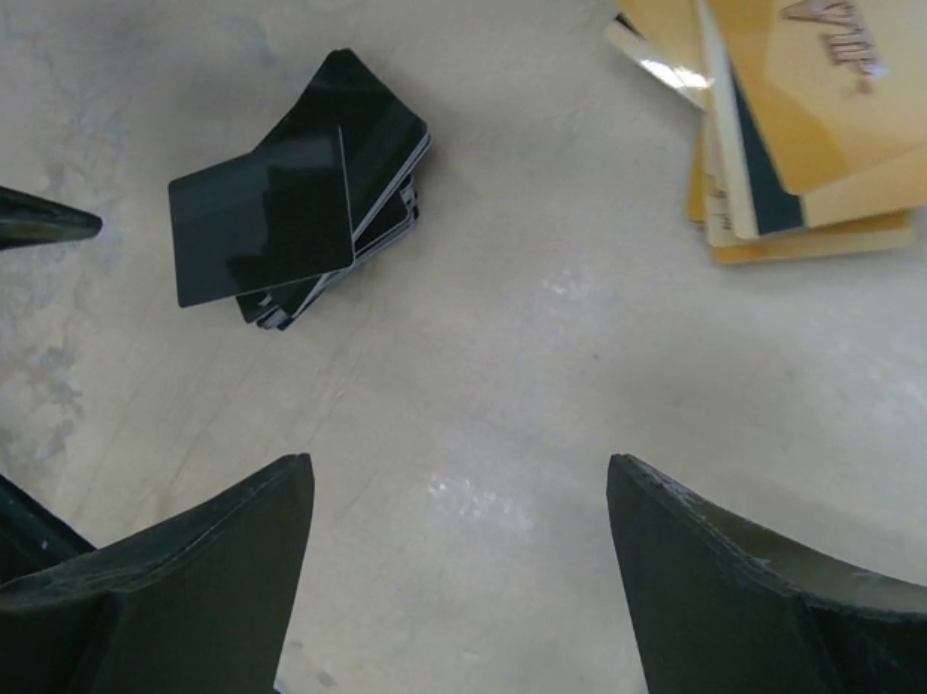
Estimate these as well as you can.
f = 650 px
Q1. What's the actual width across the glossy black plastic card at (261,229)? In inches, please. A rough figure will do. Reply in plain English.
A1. Side to side, the width of the glossy black plastic card at (261,229) is about 2in.

